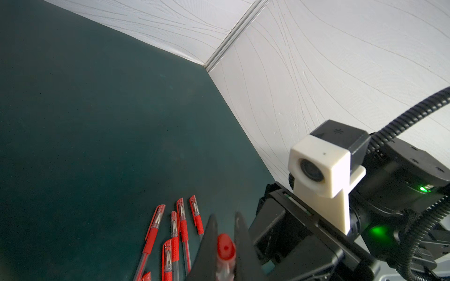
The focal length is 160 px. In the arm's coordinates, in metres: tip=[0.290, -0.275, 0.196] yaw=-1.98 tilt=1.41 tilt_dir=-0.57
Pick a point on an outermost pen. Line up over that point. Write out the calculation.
Outermost pen: at (150, 236)
Where the gripper would land: (114, 277)
Offset right in the picture ~ 0.025 m
Offset up in the picture ~ 0.043 m
Picture right, in the arm's axes = (cos(yaw), sin(yaw)) = (cos(-1.98), sin(-1.98)) = (-0.398, -0.917)
Picture up, in the arm's axes = (-sin(yaw), cos(yaw)) = (0.917, -0.398)
Move = offset right * picture right + offset up * picture up = 0.025 * (-0.398, -0.917) + 0.043 * (0.917, -0.398) = (0.029, -0.040) m
Goal = tip + move = (0.290, -0.275) + (0.029, -0.040) = (0.319, -0.315) m
Distance to move = sqrt(0.029**2 + (-0.040)**2) = 0.049 m
Lined up before moving (within 0.02 m)? 0.049 >= 0.02, so no
